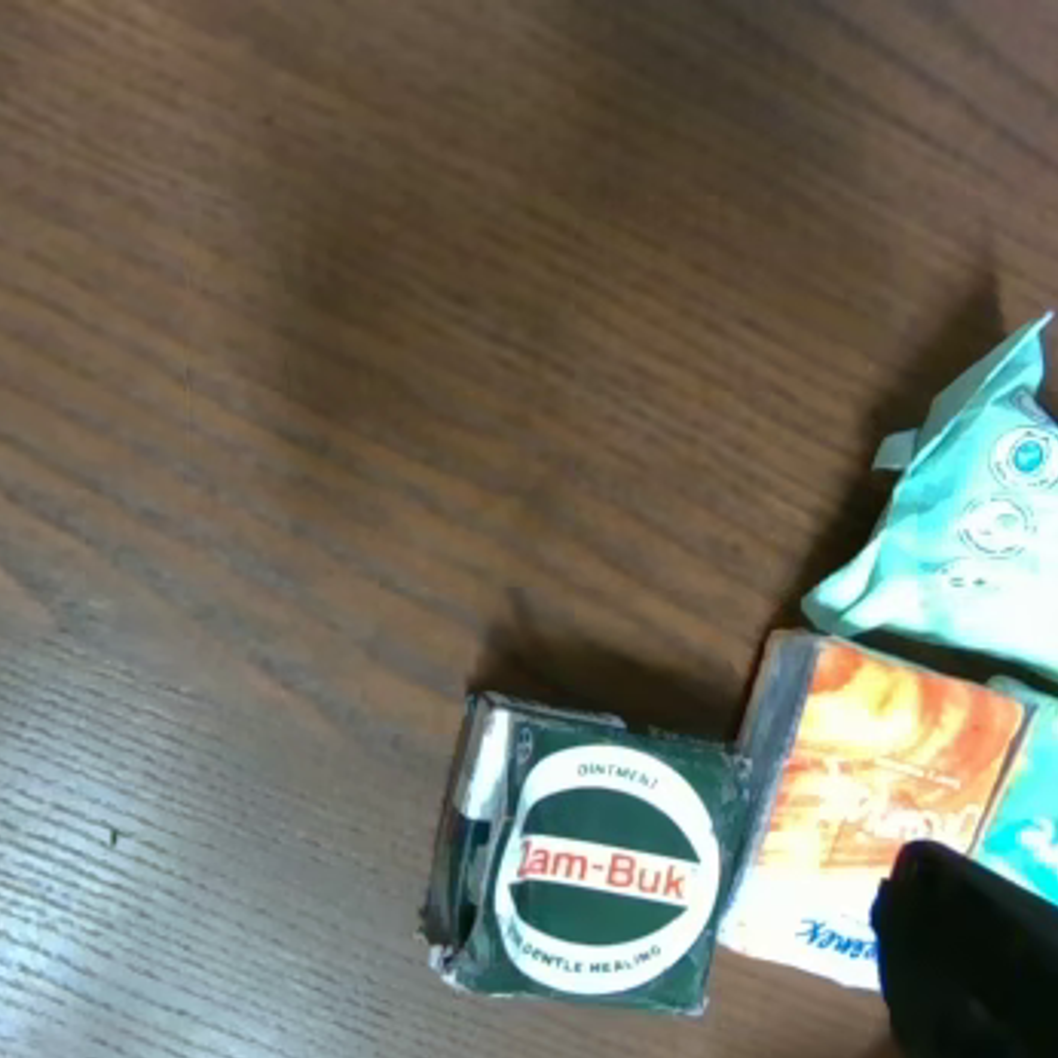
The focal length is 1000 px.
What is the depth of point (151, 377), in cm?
23.1
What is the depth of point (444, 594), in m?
0.239
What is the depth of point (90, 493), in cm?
23.1
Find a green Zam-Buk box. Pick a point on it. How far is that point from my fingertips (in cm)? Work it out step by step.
Where the fingertips would meet: at (376, 904), depth ~ 9.5 cm
Green Zam-Buk box: at (594, 839), depth ~ 21.4 cm
Ahead = object depth - fingertip depth = 21.4 - 9.5 = 11.9 cm
Right of the fingertips ~ 4.6 cm
Down from the fingertips ~ 2.8 cm
Distance = sqrt(ahead**2 + right**2 + down**2) = sqrt(11.9**2 + 4.6**2 + 2.8**2) = 13.1 cm
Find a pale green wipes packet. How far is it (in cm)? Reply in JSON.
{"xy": [1022, 564], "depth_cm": 21.2}
